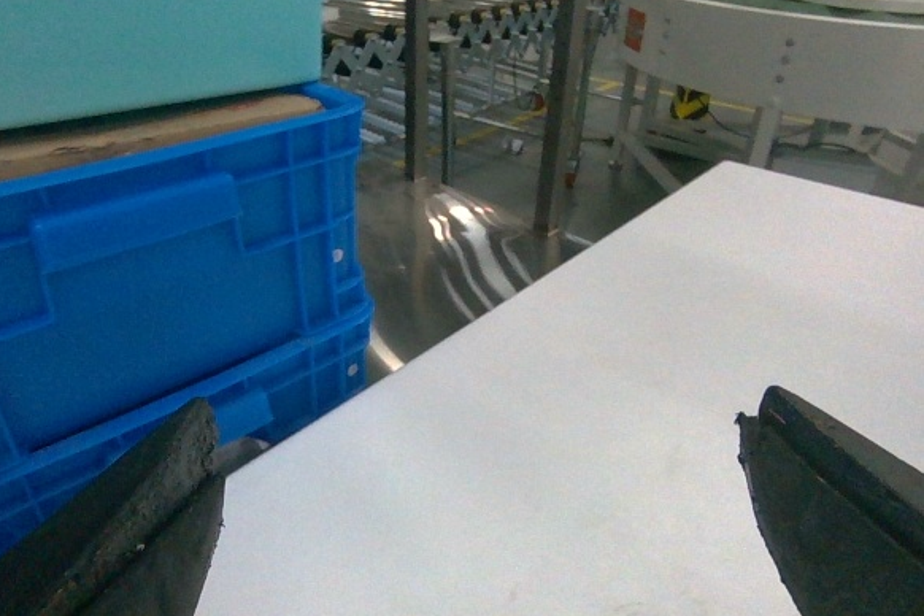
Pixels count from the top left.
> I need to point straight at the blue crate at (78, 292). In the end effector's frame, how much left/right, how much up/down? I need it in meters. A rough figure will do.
0.20 left, 0.11 down
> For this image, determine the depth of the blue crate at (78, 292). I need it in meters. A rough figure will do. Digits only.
0.35
